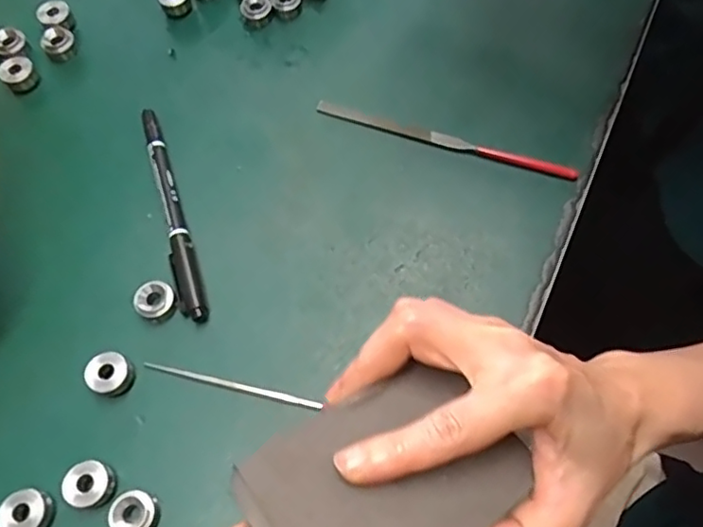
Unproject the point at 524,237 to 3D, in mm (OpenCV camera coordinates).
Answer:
(96, -15, 330)

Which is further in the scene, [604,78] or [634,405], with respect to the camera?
[604,78]

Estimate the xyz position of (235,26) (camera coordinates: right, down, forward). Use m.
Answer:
(-0.075, -0.154, 0.405)

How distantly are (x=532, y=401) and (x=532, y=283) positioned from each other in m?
0.122

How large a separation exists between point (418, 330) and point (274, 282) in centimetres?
12.3

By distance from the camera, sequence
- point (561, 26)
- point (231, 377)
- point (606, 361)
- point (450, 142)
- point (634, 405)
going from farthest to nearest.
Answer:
point (561, 26) → point (450, 142) → point (231, 377) → point (606, 361) → point (634, 405)

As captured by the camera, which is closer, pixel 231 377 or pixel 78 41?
pixel 231 377

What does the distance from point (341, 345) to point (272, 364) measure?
36 mm

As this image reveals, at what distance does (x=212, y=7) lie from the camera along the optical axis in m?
0.414

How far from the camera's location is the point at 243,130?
1.198ft

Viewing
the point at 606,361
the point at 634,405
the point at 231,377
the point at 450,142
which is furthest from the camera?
the point at 450,142

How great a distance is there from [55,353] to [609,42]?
37.2 centimetres

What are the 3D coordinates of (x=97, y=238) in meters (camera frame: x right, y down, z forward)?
(-0.138, -0.013, 0.344)

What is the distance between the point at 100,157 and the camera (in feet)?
1.199

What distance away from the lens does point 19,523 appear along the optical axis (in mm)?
276

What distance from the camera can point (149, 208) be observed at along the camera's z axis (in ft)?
1.146

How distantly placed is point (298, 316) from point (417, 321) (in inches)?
4.22

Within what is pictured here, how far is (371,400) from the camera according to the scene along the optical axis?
0.225m

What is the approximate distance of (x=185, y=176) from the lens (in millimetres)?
353

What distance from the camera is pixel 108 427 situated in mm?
301

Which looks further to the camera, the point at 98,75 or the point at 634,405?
the point at 98,75

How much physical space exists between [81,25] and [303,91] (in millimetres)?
162

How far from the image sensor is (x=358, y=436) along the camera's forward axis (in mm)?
216
